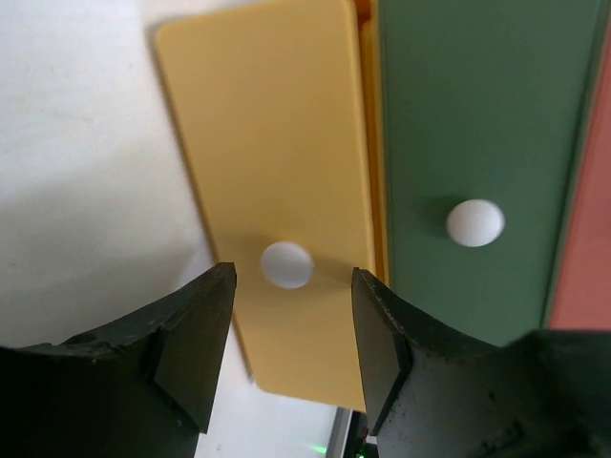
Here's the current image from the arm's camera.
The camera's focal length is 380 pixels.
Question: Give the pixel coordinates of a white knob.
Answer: <476, 222>

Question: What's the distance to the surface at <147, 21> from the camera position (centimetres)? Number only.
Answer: 13.3

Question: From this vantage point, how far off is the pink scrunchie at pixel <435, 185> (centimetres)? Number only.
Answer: pink scrunchie not visible

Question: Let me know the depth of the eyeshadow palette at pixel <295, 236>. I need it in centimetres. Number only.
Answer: no eyeshadow palette visible

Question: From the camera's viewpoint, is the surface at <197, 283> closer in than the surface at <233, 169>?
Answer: yep

